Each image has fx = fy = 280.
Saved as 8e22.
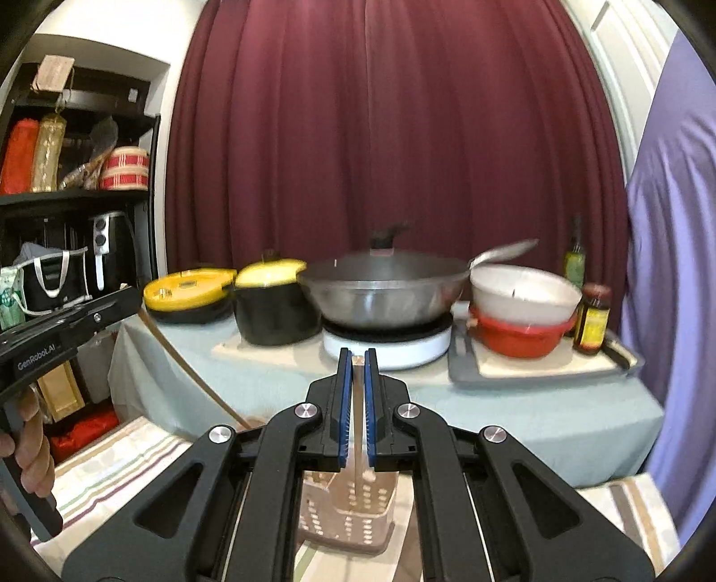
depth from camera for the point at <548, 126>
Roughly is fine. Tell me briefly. Estimated at 591 mm.
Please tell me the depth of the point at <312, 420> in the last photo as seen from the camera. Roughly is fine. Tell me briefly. 76 mm, roughly.
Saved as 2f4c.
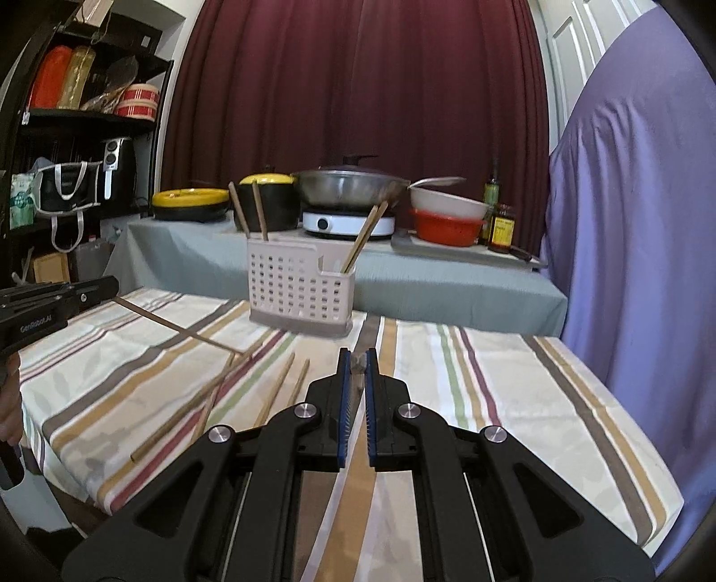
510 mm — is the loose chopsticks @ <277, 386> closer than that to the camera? Yes
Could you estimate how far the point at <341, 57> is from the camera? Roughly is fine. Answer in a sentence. The depth is 862 mm.
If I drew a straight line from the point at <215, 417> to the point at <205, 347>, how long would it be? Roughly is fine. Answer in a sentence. It's about 160 mm.
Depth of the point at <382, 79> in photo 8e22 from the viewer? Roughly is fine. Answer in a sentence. I'd estimate 689 mm.
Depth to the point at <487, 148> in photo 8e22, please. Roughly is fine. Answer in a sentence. The point at <487, 148> in photo 8e22 sits about 683 mm away.
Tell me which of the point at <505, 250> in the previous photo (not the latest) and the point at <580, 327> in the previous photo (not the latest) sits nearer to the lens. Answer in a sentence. The point at <580, 327> in the previous photo (not the latest) is closer.
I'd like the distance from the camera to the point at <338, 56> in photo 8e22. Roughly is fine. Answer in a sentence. That's 733 mm.
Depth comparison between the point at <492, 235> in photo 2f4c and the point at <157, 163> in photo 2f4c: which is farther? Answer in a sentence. The point at <157, 163> in photo 2f4c sits farther back.
